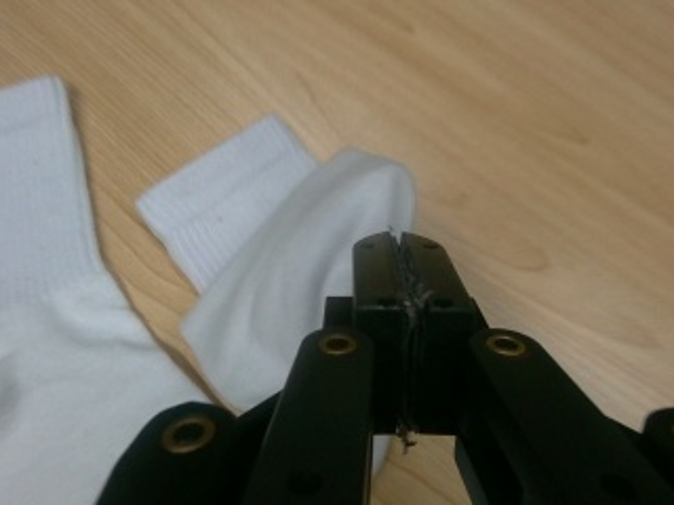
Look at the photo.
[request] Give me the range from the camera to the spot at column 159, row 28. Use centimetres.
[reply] 22.4 centimetres.
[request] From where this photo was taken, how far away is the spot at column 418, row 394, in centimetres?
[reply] 7.9 centimetres.
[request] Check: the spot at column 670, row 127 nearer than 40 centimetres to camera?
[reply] Yep.
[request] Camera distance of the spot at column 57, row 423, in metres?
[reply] 0.163 metres.
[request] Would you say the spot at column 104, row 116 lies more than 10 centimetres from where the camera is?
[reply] Yep.
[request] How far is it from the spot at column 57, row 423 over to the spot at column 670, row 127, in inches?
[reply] 11.3 inches.
